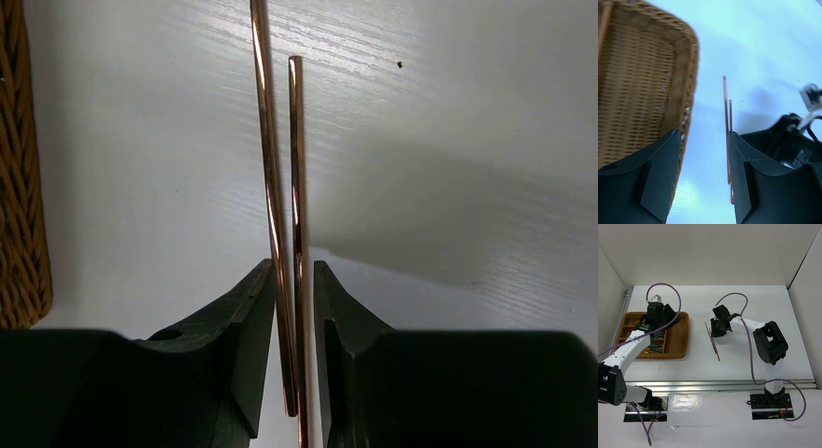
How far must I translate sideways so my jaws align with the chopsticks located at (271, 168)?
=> left: 1 cm
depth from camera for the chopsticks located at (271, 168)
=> ~15 cm
